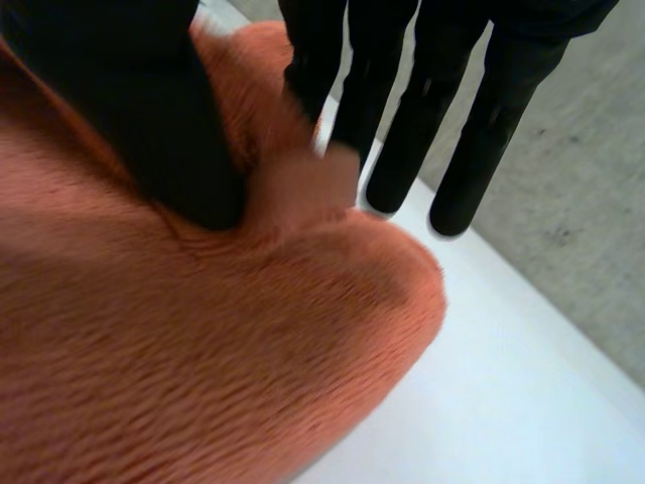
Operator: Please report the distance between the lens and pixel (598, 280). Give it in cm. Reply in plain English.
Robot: About 49.2 cm from the camera.
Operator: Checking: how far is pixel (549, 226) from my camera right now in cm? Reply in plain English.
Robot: Maybe 51.8 cm.
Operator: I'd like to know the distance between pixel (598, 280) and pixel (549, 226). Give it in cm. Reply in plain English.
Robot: Best guess: 8.7 cm.
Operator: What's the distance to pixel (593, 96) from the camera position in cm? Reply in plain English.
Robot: 48.2 cm.
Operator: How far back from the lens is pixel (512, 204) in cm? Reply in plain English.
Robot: Approximately 54.0 cm.
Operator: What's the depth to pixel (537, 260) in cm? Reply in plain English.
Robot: Its depth is about 52.7 cm.
